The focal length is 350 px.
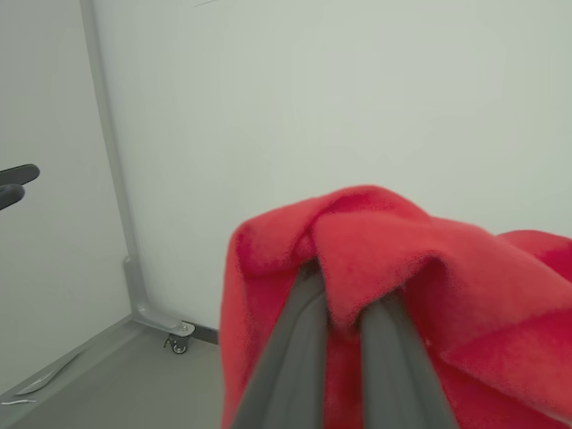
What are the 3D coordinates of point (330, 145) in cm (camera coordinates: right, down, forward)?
(8.7, -13.5, 67.9)

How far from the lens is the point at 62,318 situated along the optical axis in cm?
89.5

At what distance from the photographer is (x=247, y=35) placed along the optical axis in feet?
2.273

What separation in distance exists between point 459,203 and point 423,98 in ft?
0.631

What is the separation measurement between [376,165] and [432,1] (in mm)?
277

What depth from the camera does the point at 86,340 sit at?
3.124 feet

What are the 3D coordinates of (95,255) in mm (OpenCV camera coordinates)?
(-482, 103, 954)

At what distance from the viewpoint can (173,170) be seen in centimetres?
89.9

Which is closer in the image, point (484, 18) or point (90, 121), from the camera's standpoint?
point (484, 18)

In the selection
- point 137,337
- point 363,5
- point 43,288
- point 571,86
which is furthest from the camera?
point 137,337

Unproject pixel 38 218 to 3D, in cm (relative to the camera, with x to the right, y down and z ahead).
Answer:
(-54.4, 0.7, 83.1)

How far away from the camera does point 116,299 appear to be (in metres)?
1.016

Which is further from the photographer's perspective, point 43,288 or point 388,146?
point 43,288

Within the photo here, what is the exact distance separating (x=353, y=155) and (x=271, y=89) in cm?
21.1

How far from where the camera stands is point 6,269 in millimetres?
787

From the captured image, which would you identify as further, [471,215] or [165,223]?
[165,223]

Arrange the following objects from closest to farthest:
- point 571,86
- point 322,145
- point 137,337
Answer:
point 571,86, point 322,145, point 137,337

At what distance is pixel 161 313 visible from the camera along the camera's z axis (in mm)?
1053

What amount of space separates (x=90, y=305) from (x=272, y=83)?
727mm

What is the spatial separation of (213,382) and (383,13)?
87.9 centimetres

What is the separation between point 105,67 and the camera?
2.974 ft

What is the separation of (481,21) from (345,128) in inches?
10.76

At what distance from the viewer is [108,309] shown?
1.001 metres
